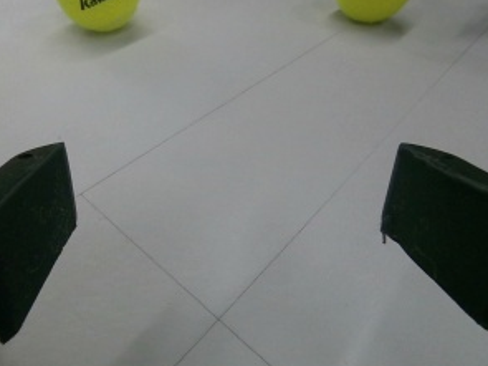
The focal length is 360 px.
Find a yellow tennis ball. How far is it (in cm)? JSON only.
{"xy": [100, 12], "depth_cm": 26.9}
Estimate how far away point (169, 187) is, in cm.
18.3
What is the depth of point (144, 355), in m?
0.127
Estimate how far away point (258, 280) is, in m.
0.149
